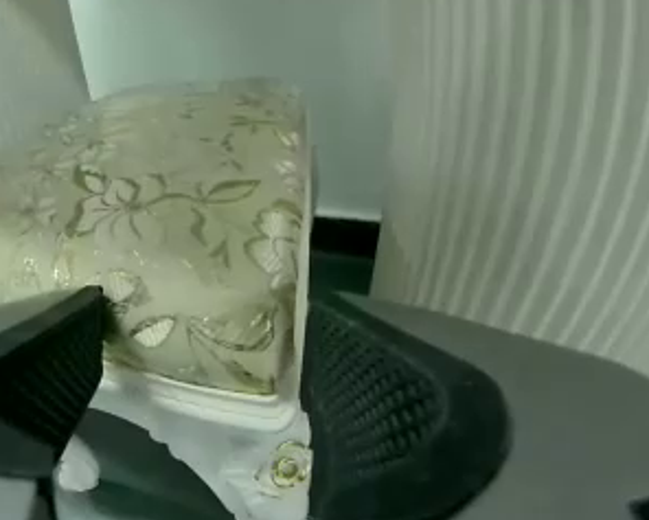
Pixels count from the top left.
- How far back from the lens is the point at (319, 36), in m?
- 0.474 m
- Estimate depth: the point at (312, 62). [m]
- 0.506 m
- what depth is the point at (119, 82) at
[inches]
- 21.9 in
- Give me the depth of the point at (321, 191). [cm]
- 68.7 cm
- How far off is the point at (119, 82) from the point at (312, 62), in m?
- 0.443 m
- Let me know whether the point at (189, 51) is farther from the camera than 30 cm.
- yes
